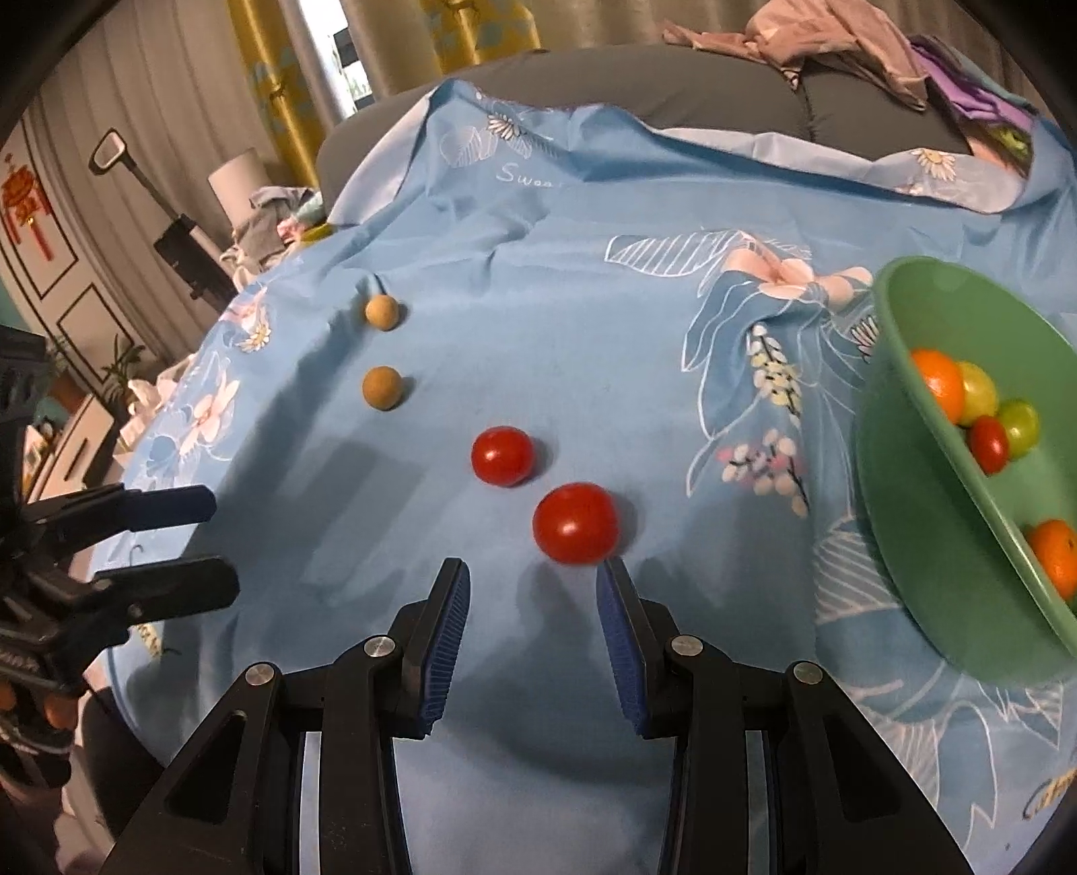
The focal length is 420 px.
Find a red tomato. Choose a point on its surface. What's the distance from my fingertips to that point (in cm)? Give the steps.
Where the fingertips would meet: pixel (540, 576), depth ≈ 12.9 cm
Red tomato: pixel (573, 523), depth ≈ 14.1 cm
Forward = object depth - fingertip depth = 14.1 - 12.9 = 1.2 cm
Right of the fingertips ≈ 1.2 cm
Down from the fingertips ≈ -1.5 cm
Straight-line distance = √(forward² + right² + down²) = √(1.2² + 1.2² + (-1.5)²) = 2.3 cm
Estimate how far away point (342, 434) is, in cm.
23.4
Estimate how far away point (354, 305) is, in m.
0.282
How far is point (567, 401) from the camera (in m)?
0.209
